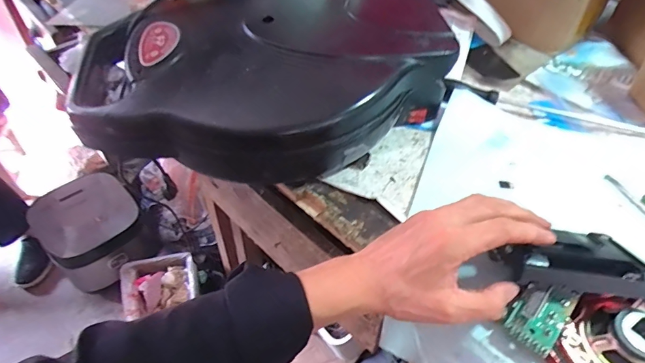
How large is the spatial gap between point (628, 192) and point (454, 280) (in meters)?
0.27

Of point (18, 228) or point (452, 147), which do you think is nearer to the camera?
point (452, 147)

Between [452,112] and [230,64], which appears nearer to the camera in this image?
[230,64]

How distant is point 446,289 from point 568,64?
0.49 metres

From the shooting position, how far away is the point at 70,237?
1.08 metres

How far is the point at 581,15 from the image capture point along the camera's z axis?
574 mm

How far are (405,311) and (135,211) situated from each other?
98.6cm

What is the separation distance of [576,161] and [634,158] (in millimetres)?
65

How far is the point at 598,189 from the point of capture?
44.0cm

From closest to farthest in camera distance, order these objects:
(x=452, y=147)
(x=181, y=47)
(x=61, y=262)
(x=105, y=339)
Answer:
(x=105, y=339) < (x=181, y=47) < (x=452, y=147) < (x=61, y=262)

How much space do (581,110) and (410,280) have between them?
39.2 cm

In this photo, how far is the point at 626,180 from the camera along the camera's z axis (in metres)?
0.44

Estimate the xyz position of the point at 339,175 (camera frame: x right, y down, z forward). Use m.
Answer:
(0.019, -0.007, 0.447)

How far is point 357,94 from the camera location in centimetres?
40.4

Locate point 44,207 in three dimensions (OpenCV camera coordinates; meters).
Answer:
(-0.728, 0.068, 1.043)

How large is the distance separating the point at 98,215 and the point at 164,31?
791mm

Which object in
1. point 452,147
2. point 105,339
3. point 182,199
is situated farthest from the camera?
point 182,199

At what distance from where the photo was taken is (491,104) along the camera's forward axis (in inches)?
20.88

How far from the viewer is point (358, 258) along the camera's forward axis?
345 mm

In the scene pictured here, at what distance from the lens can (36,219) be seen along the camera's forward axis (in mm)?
1053

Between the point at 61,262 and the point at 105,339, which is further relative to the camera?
the point at 61,262

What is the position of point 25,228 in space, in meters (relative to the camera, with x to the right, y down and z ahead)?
(-0.787, 0.124, 1.055)

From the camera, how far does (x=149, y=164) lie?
46.32 inches
